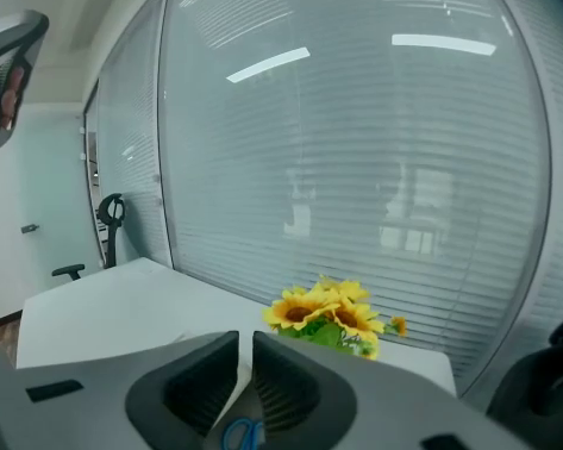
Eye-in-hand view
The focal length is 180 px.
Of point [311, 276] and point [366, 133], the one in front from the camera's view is point [366, 133].
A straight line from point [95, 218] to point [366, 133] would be 254.7 cm long.
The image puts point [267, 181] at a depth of 42.6 cm.
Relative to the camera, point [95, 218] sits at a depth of 143.9 cm.
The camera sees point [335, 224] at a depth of 38.0 cm.
